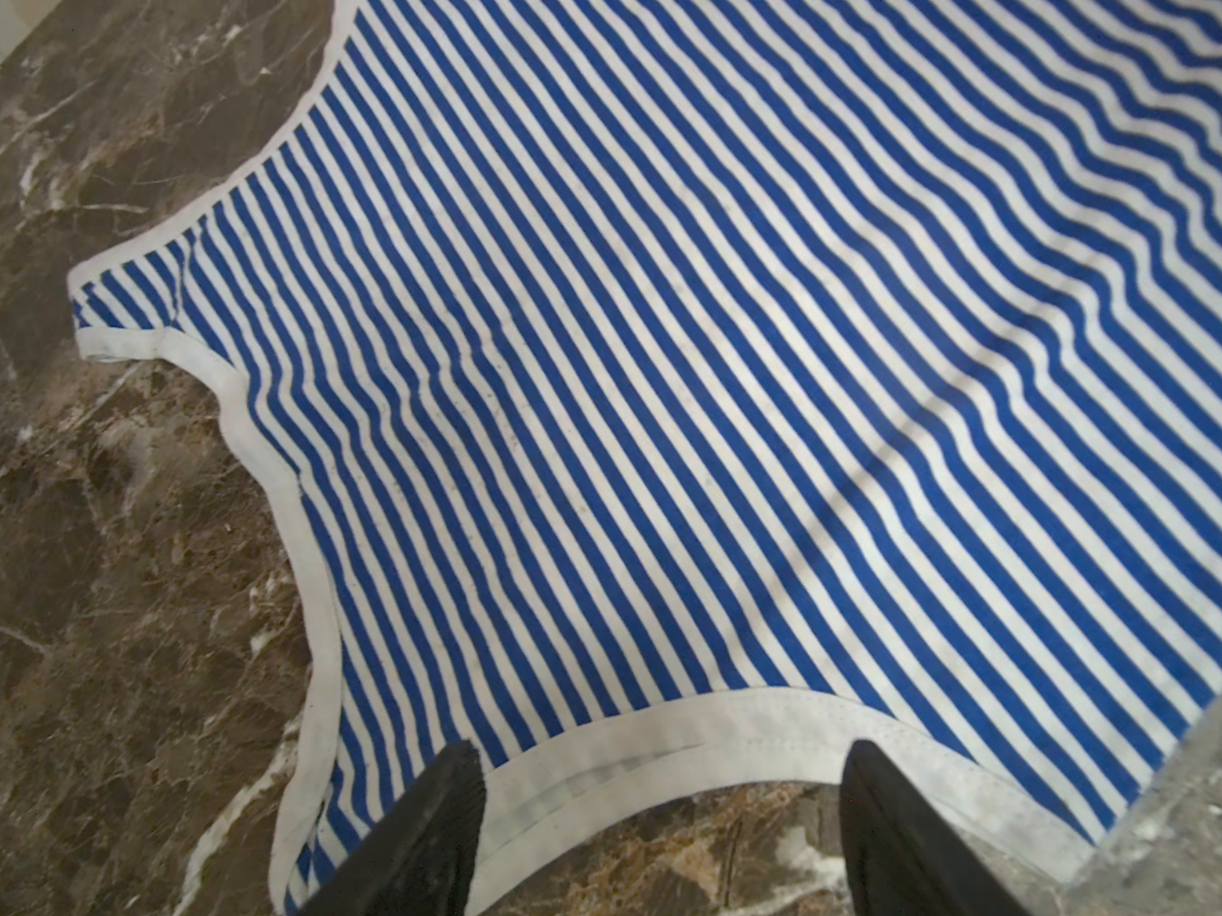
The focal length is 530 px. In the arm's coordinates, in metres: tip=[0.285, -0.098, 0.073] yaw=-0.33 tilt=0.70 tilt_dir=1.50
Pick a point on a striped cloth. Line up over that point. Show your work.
Striped cloth: at (805, 374)
Spot straight below the gripper: (708, 694)
Offset right in the picture ≈ 0.033 m
Offset up in the picture ≈ 0.091 m
Picture right, in the arm's axes = (cos(yaw), sin(yaw)) = (cos(-0.33), sin(-0.33)) = (0.946, -0.324)
Picture up, in the arm's axes = (-sin(yaw), cos(yaw)) = (0.324, 0.946)
Move = offset right · picture right + offset up · picture up = 0.033 · (0.946, -0.324) + 0.091 · (0.324, 0.946) = (0.061, 0.075) m
Target = tip + move = (0.285, -0.098) + (0.061, 0.075) = (0.346, -0.023) m
Distance to move = √(0.061² + 0.075²) = 0.097 m
Already lined up (within 0.02 m)? 0.097 ≥ 0.02, so no
